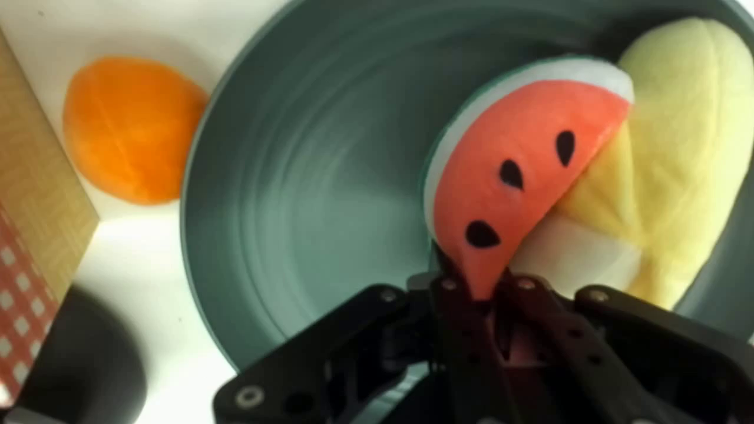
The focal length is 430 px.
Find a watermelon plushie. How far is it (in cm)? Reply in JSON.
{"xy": [519, 156], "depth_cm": 13.7}
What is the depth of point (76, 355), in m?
0.208
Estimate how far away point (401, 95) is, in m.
0.183
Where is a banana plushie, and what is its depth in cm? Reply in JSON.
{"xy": [688, 136], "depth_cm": 14.5}
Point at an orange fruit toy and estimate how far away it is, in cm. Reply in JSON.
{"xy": [133, 129], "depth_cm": 15.6}
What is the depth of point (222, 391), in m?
0.087
